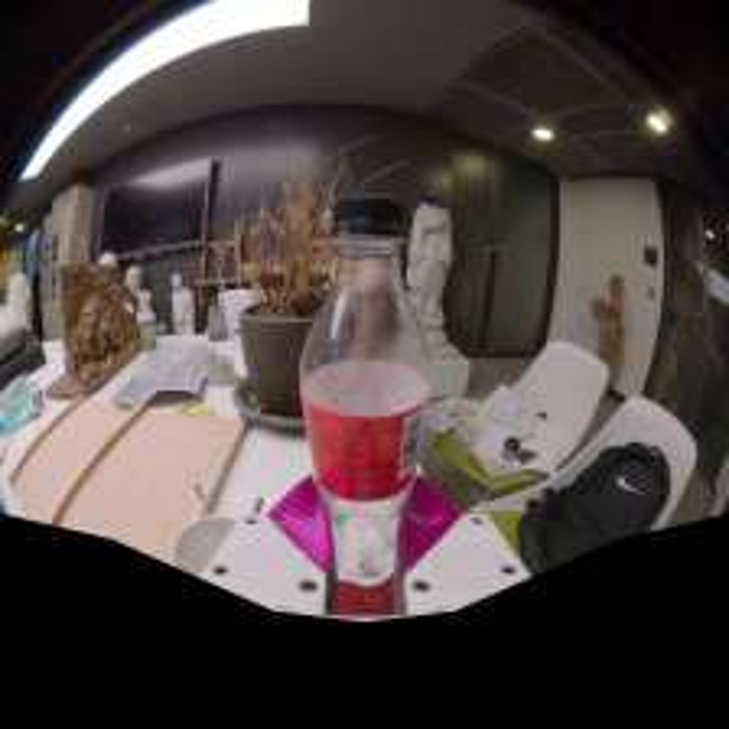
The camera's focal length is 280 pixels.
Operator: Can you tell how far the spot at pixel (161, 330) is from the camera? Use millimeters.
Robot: 2324
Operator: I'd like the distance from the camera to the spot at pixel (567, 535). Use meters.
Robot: 0.428
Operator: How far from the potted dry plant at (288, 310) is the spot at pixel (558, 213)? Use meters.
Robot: 3.908
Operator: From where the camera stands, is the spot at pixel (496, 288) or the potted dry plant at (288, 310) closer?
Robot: potted dry plant at (288, 310)
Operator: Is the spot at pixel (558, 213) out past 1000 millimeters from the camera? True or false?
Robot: true
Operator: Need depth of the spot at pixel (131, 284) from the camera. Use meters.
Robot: 1.948
